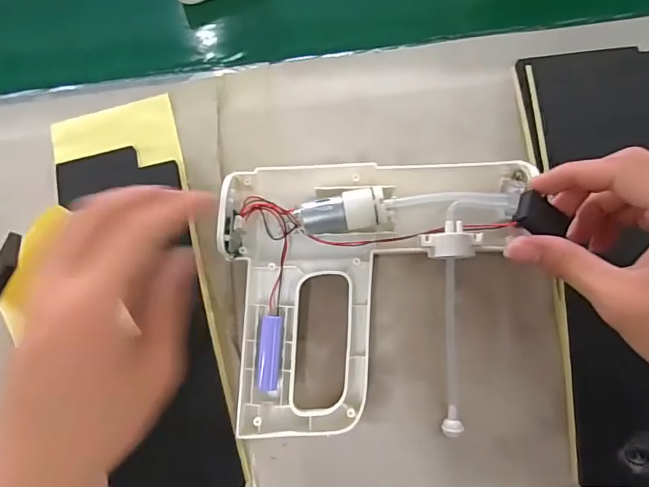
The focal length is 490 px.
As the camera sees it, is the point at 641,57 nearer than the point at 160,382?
No

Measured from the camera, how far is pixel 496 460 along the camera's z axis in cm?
33.4

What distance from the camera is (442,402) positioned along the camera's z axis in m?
0.34

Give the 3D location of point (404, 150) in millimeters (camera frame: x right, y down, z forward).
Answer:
(61, -71, 371)

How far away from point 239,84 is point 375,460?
30.0 centimetres

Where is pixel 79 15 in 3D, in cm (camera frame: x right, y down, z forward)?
(-26.5, -24.7, 52.8)

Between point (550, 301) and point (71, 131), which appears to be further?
point (71, 131)

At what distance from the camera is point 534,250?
10.46 inches

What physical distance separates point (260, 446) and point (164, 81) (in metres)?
0.29

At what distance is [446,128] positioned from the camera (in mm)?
367

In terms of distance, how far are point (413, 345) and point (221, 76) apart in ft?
0.84

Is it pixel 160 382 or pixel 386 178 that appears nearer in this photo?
pixel 160 382

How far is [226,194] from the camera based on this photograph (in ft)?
1.05

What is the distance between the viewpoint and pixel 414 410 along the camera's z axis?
13.52 inches

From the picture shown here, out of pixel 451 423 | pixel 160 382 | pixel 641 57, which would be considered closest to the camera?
pixel 160 382

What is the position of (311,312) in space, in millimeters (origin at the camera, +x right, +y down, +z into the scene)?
(-9, 51, 360)

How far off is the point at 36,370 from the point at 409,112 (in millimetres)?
291

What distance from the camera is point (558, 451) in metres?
0.33

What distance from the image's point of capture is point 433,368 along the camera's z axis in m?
0.35

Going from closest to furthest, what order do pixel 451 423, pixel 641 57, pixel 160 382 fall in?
1. pixel 160 382
2. pixel 451 423
3. pixel 641 57

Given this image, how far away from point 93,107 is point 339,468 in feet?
1.10

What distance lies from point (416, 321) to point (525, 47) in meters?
0.22

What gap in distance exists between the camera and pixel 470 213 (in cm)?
33.3
